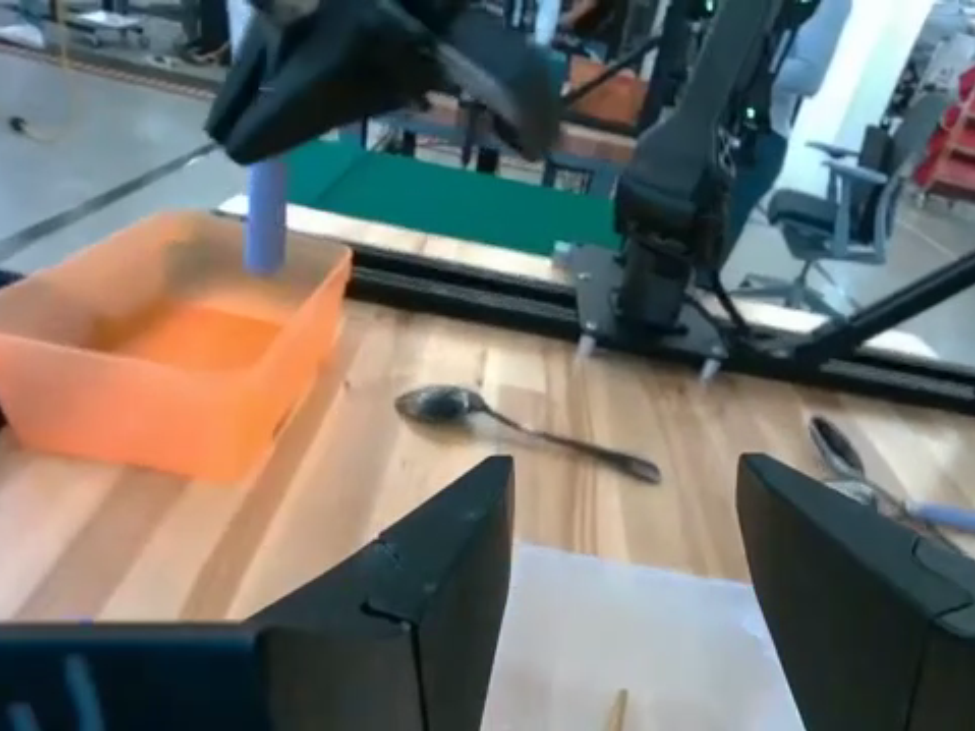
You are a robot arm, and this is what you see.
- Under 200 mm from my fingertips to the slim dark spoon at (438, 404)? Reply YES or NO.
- NO
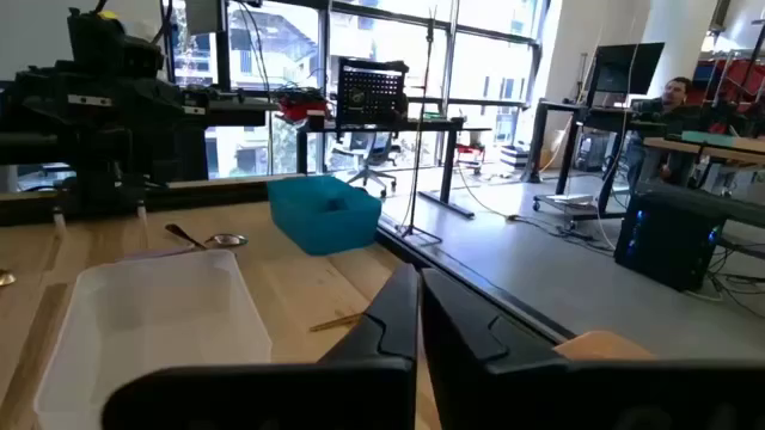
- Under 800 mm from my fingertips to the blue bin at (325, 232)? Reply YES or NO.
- YES
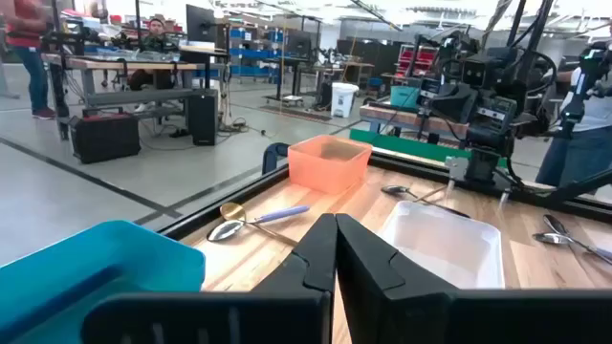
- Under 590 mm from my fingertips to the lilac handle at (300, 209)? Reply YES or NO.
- YES
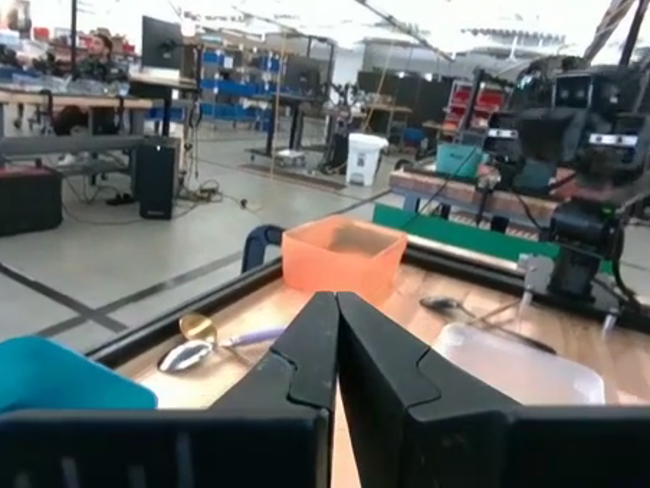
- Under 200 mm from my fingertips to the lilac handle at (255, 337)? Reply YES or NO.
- NO
